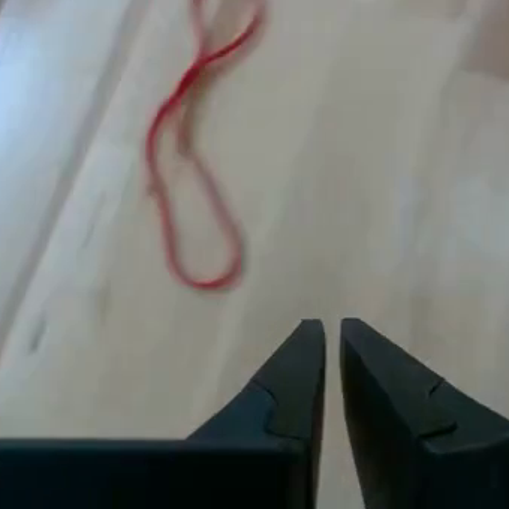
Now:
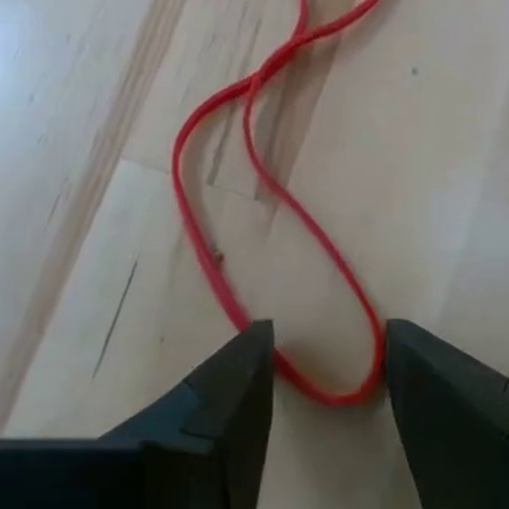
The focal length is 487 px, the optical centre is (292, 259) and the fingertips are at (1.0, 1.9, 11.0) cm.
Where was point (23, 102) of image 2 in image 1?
[38, 101]
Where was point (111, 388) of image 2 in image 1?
[82, 286]
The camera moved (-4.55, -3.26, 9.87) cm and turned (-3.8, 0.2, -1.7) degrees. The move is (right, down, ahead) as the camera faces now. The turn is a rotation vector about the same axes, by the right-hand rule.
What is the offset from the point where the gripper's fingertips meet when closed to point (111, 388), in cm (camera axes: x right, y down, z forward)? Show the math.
Same point in image 1: (82, 286)
Lens distortion: small
Without the rotation = (82, 286) rotated by (3.8, -0.2, 1.7) degrees = (80, 247)
Shift in y = 247 - 388 = -141 px
Pixels from centre = 247 - 259 = -12 px
Depth = (focal length · move down - pixels from centre · move ahead) / shift = (487 · (-3.26) - (-12) · 9.87) / (-141) = (-1587.62 - (-118.44)) / (-141) = -1469.18 / (-141) = 10.4 cm
Right of the camera = (x - centre x) · depth / focal length = (111 - 292) · 10.4 / 487 = -3.9 cm
Down from the camera = (y - centre y) · depth / focal length = (388 - 259) · 10.4 / 487 = 2.8 cm
Offset = (right, down, depth) - fingertips = (-3.9, 2.8, 10.4) - (1.0, 1.9, 11.0) = (-4.9, 0.9, -0.6) cm
Is that point where the fingertips would close? maybe
